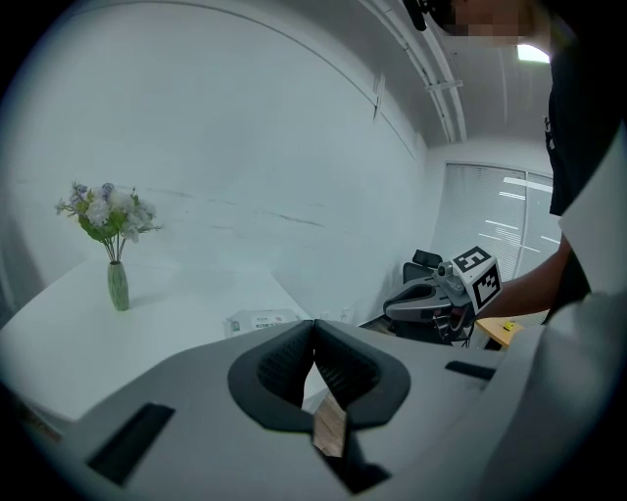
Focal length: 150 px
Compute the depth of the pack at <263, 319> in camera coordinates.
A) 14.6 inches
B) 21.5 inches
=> A
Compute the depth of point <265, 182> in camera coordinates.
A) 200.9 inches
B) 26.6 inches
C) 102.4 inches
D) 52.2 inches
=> B
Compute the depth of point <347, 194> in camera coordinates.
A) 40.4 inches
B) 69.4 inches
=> A
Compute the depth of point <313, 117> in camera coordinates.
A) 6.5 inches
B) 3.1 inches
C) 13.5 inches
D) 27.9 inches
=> D
